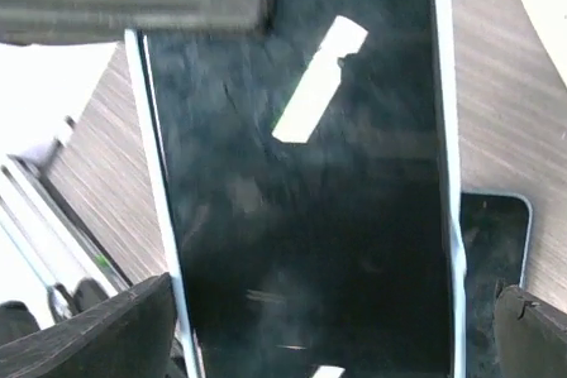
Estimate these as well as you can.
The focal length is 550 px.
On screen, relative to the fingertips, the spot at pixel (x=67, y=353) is lower.
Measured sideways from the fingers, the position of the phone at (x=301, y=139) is 7 millimeters left.
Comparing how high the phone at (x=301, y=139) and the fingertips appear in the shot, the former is higher.
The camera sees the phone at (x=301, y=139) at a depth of 137 millimeters.
